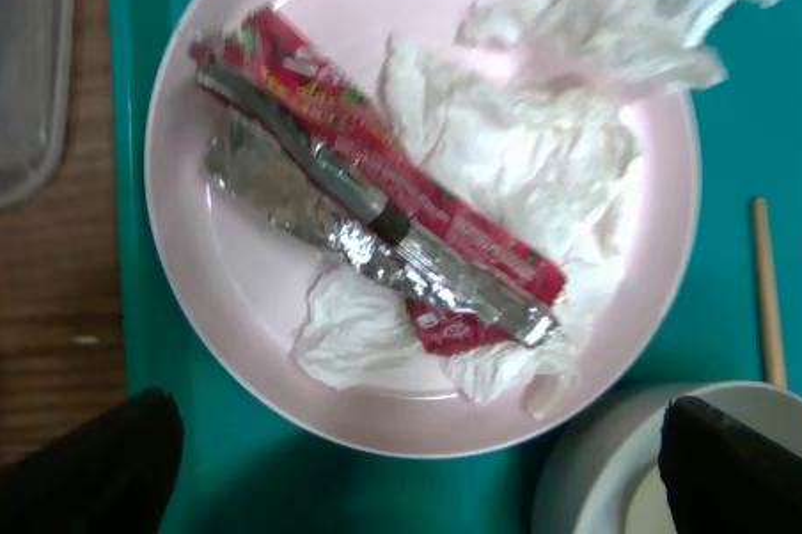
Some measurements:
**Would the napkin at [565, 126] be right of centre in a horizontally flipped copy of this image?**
no

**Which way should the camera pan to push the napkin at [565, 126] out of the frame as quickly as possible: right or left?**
left

